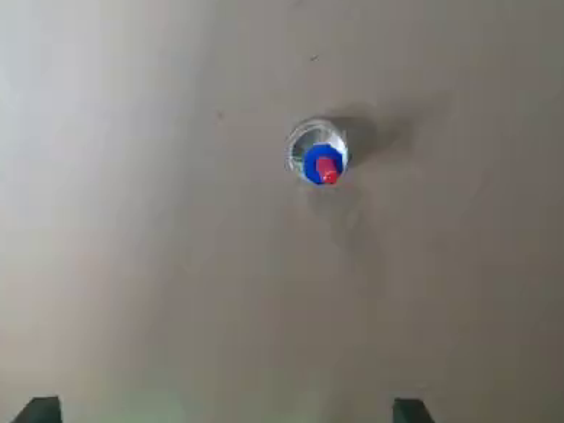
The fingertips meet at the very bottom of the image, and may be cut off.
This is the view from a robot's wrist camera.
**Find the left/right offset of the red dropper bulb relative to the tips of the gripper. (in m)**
0.062 m to the right

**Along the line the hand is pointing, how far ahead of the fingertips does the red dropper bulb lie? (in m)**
approximately 0.334 m

